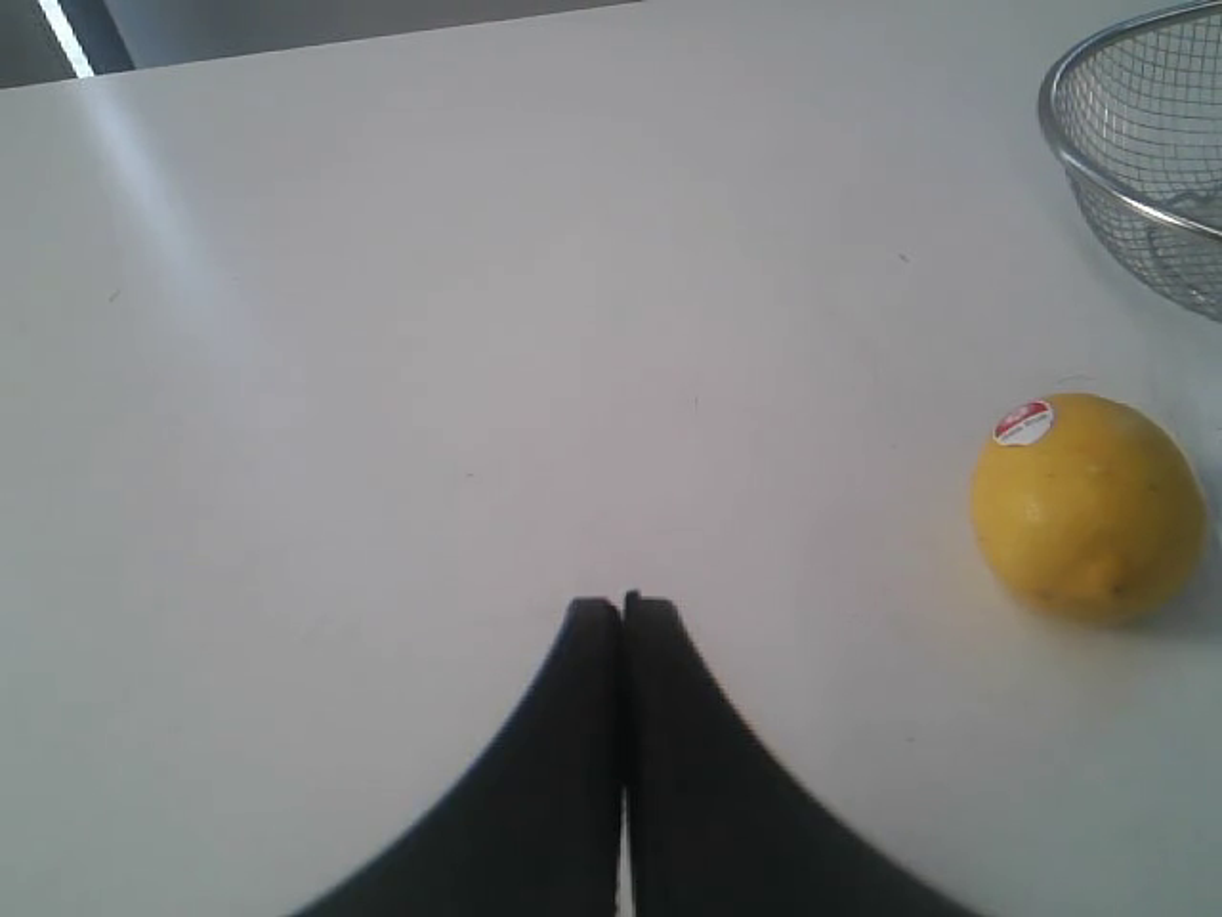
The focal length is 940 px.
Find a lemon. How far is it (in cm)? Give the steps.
Pixel: (1089, 505)
Endpoints: (1089, 394), (1089, 621)
Span in the image = 621 - 394 = 227 px
Physical span: about 6.3 cm
Depth = focal length * physical span / span in the image = 940 * 6.3 / 227 = 26.1 cm
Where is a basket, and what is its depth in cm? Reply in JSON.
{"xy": [1131, 104], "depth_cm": 41.0}
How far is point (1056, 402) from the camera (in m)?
0.269
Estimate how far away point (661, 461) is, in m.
0.335
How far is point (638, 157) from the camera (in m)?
0.505
